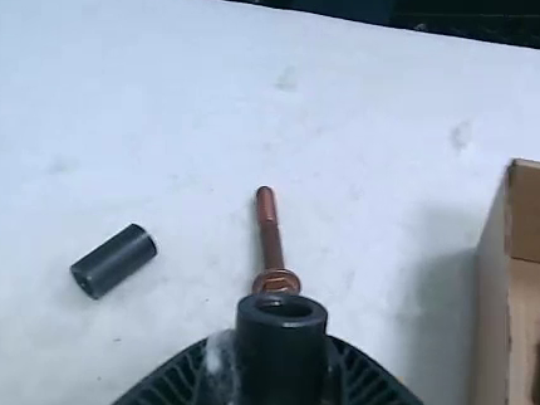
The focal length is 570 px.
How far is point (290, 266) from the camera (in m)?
0.256
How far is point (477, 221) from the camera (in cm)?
28.1
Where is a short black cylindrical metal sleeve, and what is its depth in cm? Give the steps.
Location: (280, 330)
Edge pixels: (237, 384), (320, 392)
Apparent size = √((320 - 237)² + (392 - 384)²) = 83 px
Actual size ≈ 1.8 cm
Distance = focal length × actual size / apparent size = 570 × 1.8 / 83 = 12.4 cm
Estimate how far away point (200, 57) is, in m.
0.383
